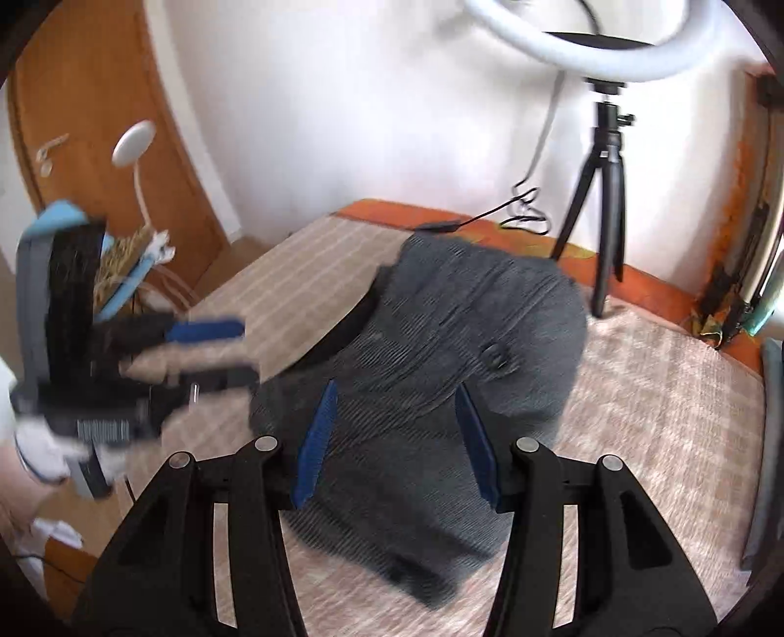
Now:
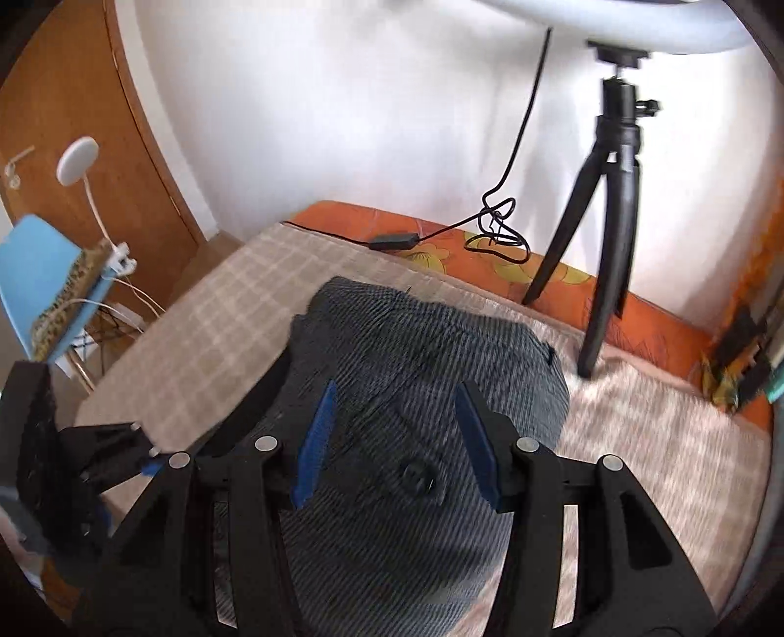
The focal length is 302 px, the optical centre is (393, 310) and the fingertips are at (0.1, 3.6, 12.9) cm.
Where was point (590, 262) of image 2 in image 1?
[593, 240]
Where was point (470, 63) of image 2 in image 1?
[501, 88]
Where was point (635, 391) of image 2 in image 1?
[637, 329]
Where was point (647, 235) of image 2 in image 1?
[637, 218]
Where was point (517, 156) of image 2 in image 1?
[537, 158]
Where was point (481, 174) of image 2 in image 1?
[508, 173]
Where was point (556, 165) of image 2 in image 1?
[566, 165]
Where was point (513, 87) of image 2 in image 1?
[535, 105]
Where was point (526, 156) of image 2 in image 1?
[545, 158]
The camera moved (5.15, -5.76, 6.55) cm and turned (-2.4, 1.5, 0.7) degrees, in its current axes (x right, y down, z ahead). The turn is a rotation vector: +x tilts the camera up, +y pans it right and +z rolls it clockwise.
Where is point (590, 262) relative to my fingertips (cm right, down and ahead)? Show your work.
In image 1: (593, 240)
Lens distortion: too large to triangulate
Estimated depth ~ 25.9 cm
Right of the camera ~ 20.3 cm
Down from the camera ~ -4.9 cm
From the fingertips = (right, down, depth) - fingertips = (20.3, -4.9, 25.9) - (0.1, 3.6, 12.9) = (20.2, -8.5, 13.0) cm
Between the fingers? no
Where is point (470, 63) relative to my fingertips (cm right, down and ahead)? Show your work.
In image 1: (501, 88)
Lens distortion: too large to triangulate
Estimated depth ~ 18.8 cm
Right of the camera ~ 6.6 cm
Down from the camera ~ -21.2 cm
From the fingertips = (right, down, depth) - fingertips = (6.6, -21.2, 18.8) - (0.1, 3.6, 12.9) = (6.5, -24.8, 5.9) cm
Between the fingers? no
